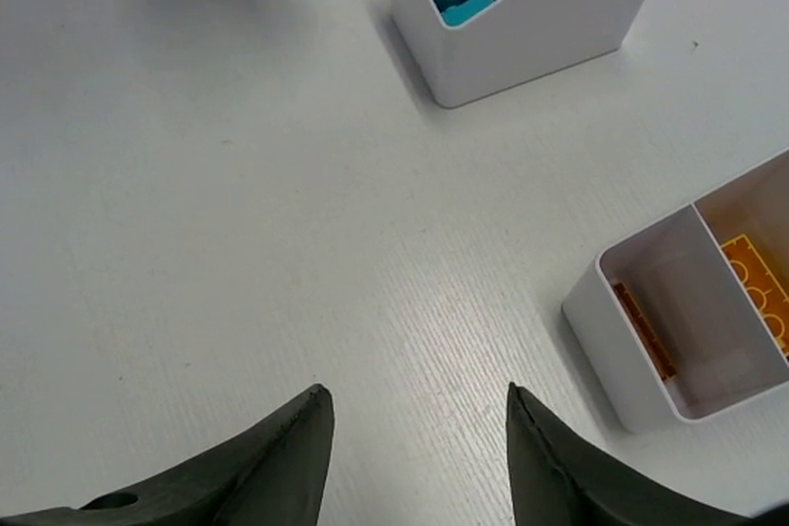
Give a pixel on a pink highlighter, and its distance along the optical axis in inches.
Not in the image
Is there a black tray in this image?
No
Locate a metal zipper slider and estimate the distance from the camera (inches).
Metal zipper slider not visible
Give a pixel on an orange brick, and its distance along the optical axis in inches.
<767, 291>, 11.5 inches
